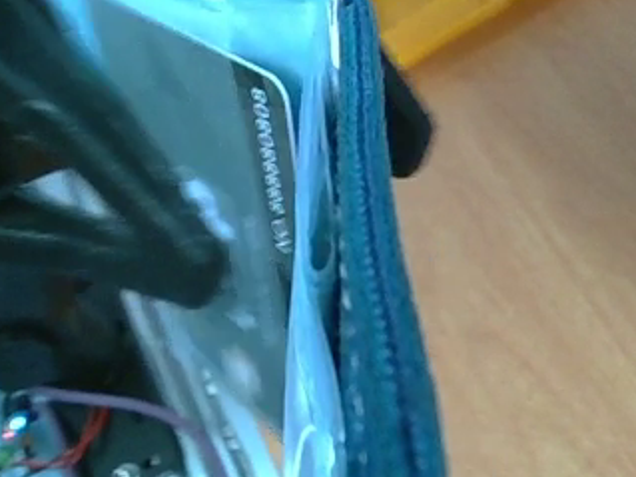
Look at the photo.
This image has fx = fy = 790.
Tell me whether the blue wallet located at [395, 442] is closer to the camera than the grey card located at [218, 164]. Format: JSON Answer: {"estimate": true}
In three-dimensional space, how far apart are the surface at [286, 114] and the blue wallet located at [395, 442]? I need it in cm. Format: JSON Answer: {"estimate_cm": 4.9}
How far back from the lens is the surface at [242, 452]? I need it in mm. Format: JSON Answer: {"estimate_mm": 483}
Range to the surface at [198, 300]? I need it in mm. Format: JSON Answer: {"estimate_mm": 139}
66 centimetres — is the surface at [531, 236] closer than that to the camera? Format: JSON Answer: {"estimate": true}
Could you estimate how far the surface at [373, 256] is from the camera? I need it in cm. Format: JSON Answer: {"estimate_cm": 7.4}
